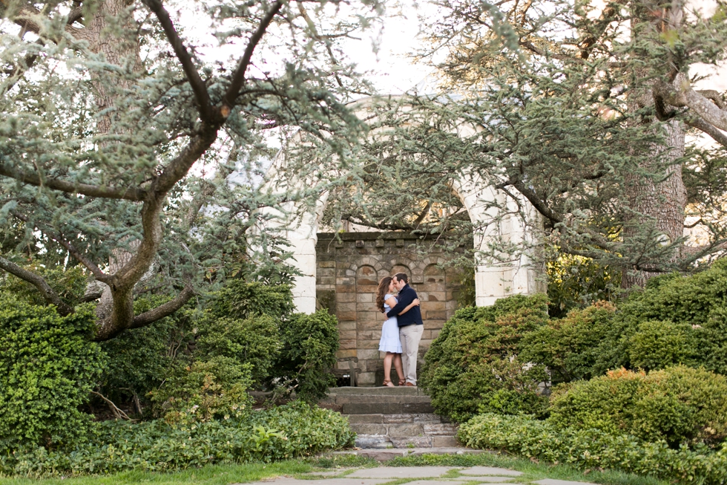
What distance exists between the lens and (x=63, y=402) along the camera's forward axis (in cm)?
540

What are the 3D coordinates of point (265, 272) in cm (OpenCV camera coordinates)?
(-118, 36, 790)

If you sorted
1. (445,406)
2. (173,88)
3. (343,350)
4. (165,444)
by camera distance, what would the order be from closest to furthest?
(173,88) → (165,444) → (445,406) → (343,350)

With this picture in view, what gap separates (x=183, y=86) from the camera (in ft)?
12.9

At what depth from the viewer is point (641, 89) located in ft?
24.0

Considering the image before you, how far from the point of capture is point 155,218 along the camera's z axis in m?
4.38

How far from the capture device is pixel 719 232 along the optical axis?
25.3 ft

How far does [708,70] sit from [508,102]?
9709mm

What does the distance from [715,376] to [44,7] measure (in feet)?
17.8

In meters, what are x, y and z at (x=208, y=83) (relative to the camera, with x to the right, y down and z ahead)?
(-0.91, -0.93, 3.86)

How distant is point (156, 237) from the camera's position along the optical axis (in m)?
4.57

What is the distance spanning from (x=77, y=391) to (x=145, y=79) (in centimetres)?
296

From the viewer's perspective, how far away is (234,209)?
5.70 metres

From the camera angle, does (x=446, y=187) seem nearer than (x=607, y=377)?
No

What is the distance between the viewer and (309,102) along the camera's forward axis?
3.76 m

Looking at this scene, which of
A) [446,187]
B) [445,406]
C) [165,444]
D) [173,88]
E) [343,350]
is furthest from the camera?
[343,350]

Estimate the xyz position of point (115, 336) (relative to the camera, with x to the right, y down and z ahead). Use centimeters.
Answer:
(-233, 88, 620)

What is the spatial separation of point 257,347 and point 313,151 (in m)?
2.14

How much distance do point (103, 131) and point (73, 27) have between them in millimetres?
1531

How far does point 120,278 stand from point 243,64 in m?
2.47

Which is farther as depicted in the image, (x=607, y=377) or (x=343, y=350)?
(x=343, y=350)

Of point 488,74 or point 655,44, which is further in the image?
point 488,74

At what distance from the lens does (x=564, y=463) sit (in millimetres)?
5328
